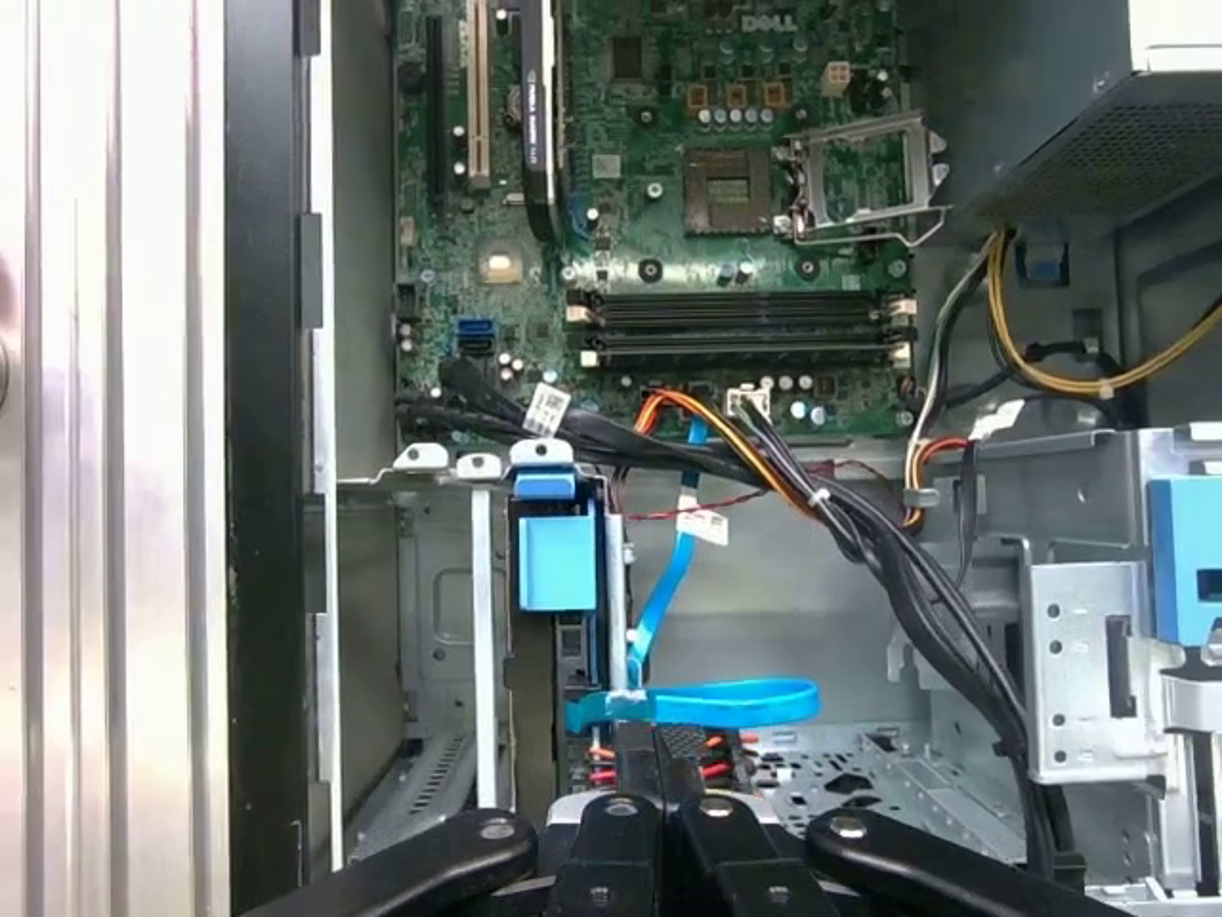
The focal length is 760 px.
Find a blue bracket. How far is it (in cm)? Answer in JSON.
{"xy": [1186, 505], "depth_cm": 20.2}
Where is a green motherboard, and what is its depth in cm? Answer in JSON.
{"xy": [680, 90], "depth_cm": 36.2}
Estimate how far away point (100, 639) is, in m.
0.366
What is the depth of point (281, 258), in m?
0.198
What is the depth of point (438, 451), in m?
0.213
